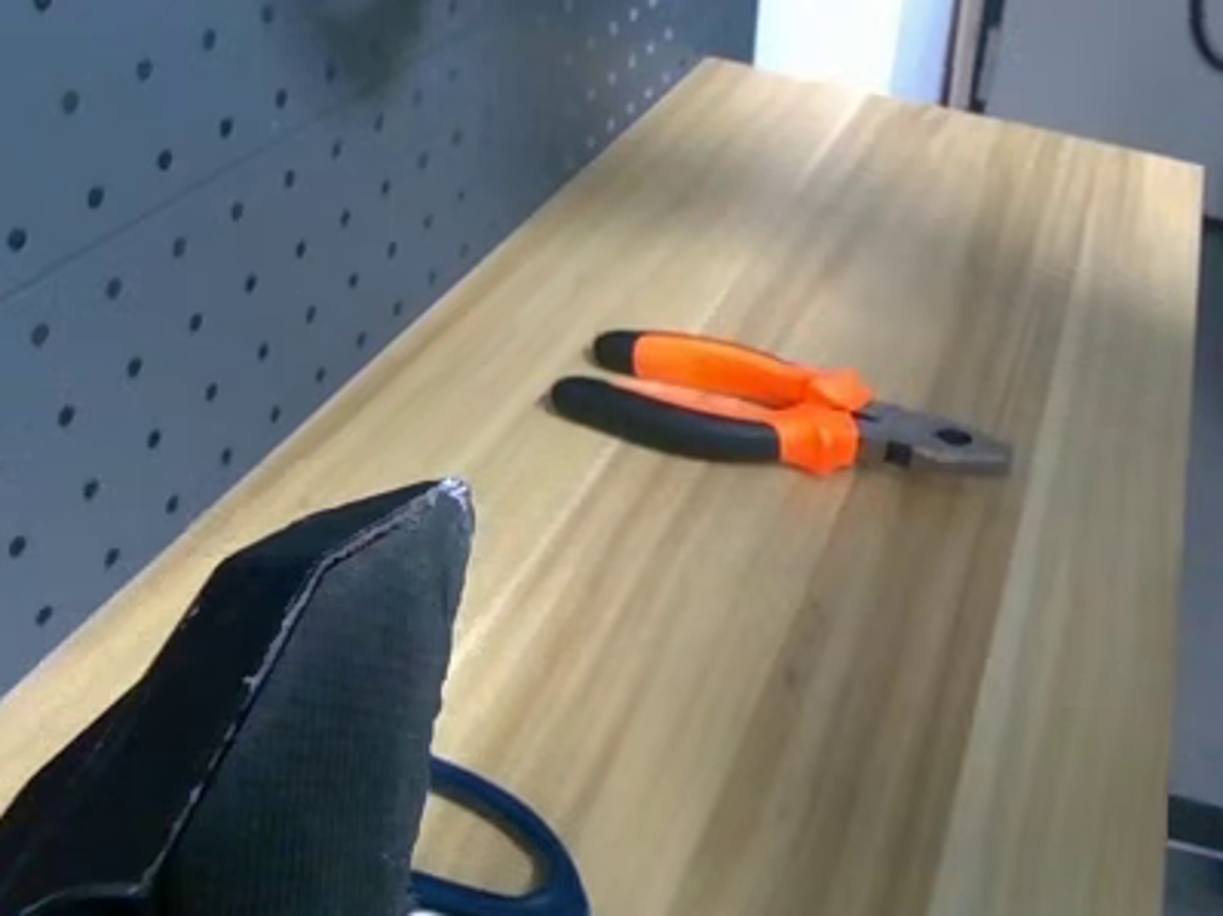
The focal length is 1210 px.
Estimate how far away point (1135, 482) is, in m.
0.435
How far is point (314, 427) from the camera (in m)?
0.412
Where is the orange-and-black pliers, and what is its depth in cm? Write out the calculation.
Pixel: (724, 402)
Opposite edges: (576, 377), (1009, 449)
Apparent size = √((1009 - 576)² + (449 - 377)²) = 439 px
True size ≈ 15.3 cm
Depth = focal length · true size / apparent size = 1210 · 15.3 / 439 = 42.2 cm
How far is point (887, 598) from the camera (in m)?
0.377
